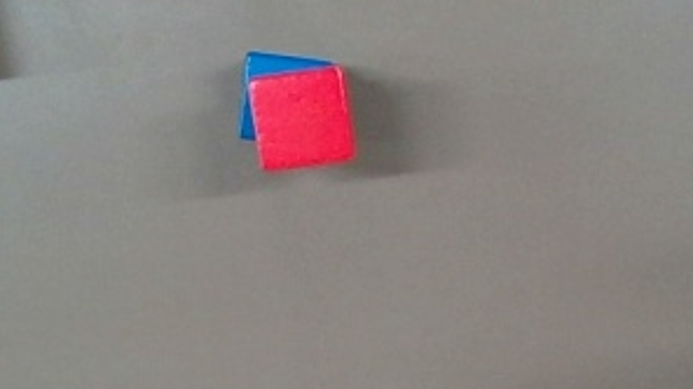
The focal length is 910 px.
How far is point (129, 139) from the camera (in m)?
0.572
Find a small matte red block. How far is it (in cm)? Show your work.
Pixel: (300, 108)
Endpoints: (295, 70), (309, 165)
Size in pixels = √((309 - 295)² + (165 - 70)²) = 96 px
Actual size ≈ 4.9 cm
Distance = focal length × actual size / size in pixels = 910 × 4.9 / 96 = 46.4 cm
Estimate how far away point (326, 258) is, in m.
0.589
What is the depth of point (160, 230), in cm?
58.5
